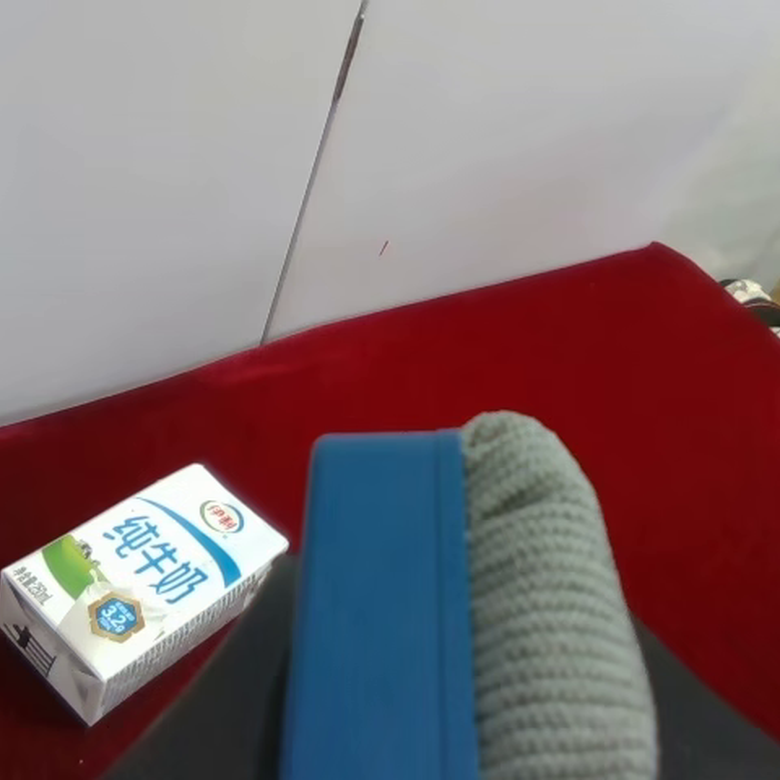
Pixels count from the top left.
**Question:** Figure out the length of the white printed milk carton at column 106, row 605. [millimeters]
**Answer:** 110 millimetres

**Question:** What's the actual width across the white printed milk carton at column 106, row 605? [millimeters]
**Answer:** 69 millimetres

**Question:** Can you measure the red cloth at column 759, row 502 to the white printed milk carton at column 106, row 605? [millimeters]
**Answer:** 440 millimetres

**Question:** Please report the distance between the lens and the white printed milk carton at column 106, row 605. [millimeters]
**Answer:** 400 millimetres

